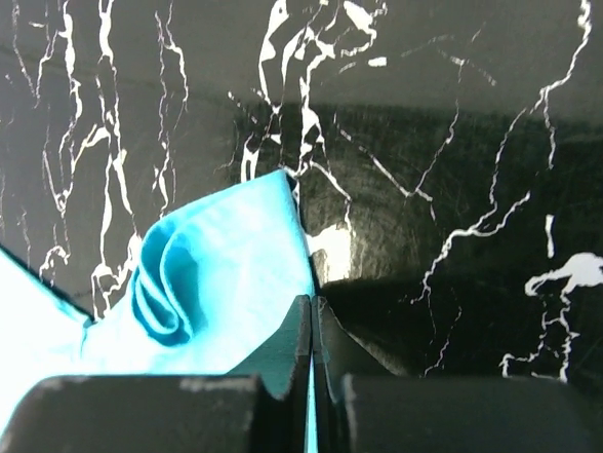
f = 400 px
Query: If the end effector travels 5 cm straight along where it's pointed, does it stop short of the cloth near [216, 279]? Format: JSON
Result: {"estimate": false}
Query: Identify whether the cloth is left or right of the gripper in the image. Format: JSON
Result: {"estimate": "left"}
